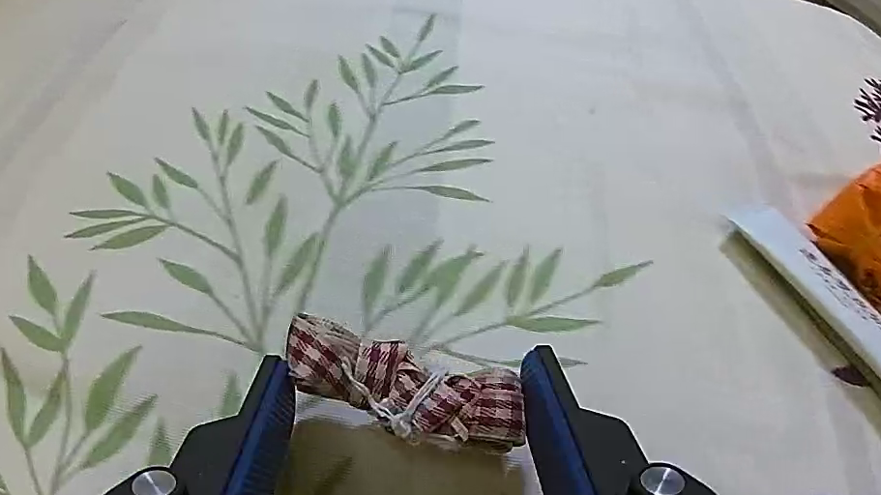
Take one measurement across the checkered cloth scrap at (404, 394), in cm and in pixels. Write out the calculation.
Real size ~ 1.7 cm
Endpoints: (394, 433), (415, 355)
Size in the image = sqrt((415 - 394)**2 + (433 - 355)**2) = 81 px
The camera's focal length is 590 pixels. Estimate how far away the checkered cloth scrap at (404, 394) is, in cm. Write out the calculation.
Depth = focal length * real size / size in the image = 590 * 1.7 / 81 = 12.4 cm
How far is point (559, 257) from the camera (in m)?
0.17
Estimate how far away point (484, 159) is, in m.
0.20
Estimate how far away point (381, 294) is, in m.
0.16
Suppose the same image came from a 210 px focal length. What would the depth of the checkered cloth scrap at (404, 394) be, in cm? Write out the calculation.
Depth = focal length * real size / size in the image = 210 * 1.7 / 81 = 4.4 cm
